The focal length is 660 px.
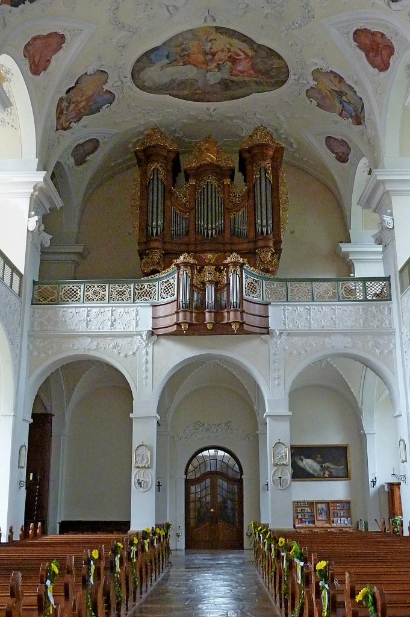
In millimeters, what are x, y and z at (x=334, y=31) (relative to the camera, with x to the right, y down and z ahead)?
(2894, -6198, 14703)

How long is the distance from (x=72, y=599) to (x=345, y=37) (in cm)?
1305

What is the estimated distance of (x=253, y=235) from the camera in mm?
17250

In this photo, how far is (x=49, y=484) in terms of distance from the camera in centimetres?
1850

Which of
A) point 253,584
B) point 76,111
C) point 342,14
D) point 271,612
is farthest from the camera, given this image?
point 76,111

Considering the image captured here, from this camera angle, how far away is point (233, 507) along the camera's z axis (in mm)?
20062

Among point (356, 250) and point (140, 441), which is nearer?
point (140, 441)

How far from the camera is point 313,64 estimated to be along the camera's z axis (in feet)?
52.6

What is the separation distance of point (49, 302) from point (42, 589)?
10601 mm

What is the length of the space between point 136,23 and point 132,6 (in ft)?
1.89

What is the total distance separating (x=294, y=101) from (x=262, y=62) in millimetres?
1612

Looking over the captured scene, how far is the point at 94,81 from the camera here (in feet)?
54.0

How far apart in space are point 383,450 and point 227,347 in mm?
6999

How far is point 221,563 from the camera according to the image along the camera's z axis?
50.2 ft

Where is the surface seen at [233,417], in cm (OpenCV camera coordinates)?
(90, 340, 2059)

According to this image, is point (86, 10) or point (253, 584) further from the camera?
point (86, 10)

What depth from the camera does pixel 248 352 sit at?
15.6m

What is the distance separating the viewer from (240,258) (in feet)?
50.9

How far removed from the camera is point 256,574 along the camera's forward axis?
13.3 meters

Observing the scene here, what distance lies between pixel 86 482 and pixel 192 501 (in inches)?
129

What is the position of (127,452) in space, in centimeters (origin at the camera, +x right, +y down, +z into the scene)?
(-233, 432, 1970)

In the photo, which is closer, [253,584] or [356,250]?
[253,584]

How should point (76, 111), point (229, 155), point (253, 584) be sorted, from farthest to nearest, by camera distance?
point (229, 155)
point (76, 111)
point (253, 584)
